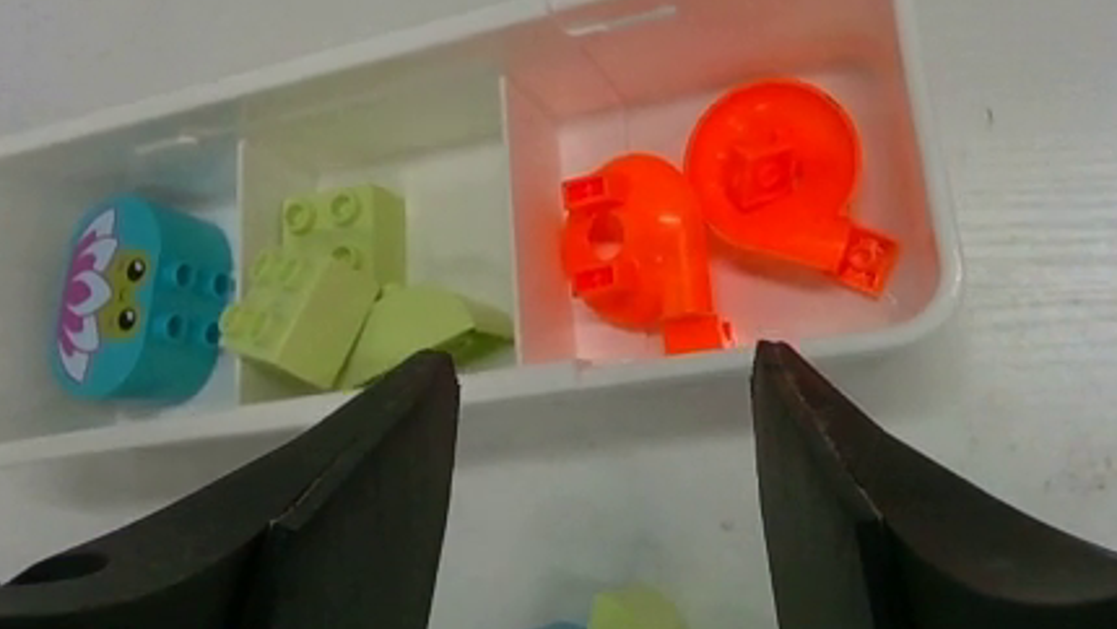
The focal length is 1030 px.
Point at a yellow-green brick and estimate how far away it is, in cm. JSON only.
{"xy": [297, 320], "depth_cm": 26.3}
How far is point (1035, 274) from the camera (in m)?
0.263
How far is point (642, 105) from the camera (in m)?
0.304
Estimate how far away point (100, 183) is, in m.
0.324
